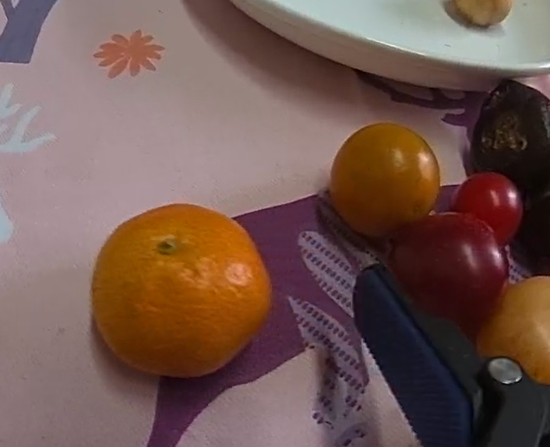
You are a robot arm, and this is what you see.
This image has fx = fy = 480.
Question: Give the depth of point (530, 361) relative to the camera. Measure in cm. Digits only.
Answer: 12.2

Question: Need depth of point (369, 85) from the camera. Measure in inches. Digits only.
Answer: 8.4

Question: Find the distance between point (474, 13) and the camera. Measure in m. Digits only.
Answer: 0.244

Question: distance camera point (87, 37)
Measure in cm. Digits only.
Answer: 21.3

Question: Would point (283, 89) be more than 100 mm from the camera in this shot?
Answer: yes

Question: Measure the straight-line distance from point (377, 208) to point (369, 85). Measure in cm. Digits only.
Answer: 8.9

